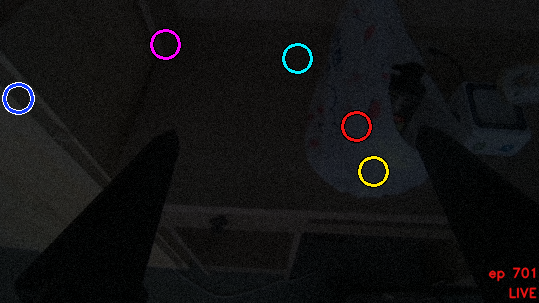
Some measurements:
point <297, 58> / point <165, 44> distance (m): 0.278
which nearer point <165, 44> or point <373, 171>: point <373, 171>
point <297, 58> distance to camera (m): 0.660
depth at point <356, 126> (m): 0.432
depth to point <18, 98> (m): 0.346
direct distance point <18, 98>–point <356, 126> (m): 0.415
